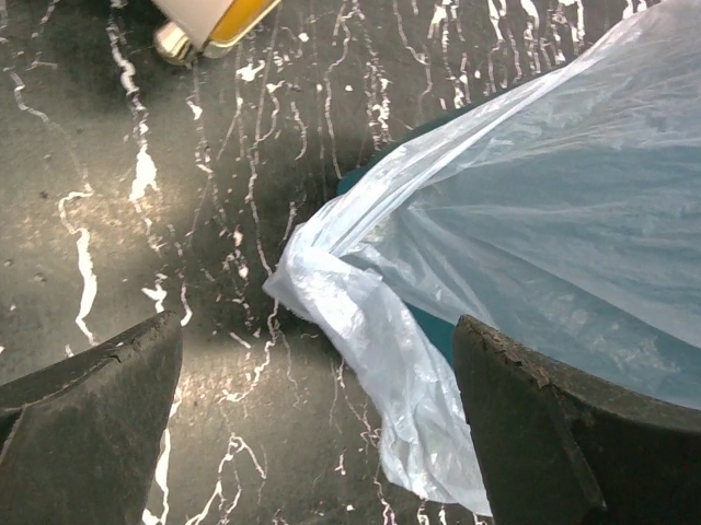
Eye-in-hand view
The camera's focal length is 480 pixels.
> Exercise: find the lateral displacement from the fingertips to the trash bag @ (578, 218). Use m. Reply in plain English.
0.079 m right or so.
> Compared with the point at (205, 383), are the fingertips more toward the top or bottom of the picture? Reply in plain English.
The fingertips are nearer the top of the picture than the point at (205, 383).
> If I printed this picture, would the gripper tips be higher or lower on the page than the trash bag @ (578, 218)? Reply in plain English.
The gripper tips are lower in the picture.
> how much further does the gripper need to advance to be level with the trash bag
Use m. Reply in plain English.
I'd say 0.020 m.
